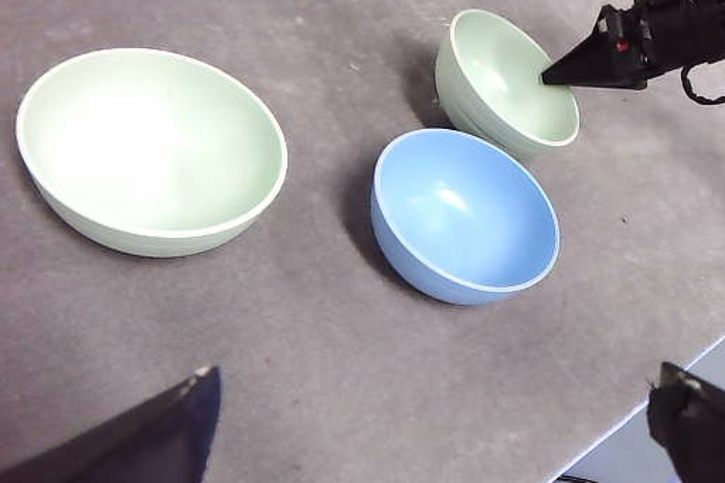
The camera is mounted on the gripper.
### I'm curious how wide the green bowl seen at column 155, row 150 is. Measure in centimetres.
Roughly 13.8 cm.

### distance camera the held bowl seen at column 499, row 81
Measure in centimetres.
The depth is 60.0 cm.

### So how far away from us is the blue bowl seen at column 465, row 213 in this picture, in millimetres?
Approximately 490 mm.

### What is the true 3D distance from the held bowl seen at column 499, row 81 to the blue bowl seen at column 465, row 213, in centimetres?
Straight line: 17.4 cm.

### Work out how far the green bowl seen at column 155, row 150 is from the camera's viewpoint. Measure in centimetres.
Roughly 40.8 cm from the viewpoint.

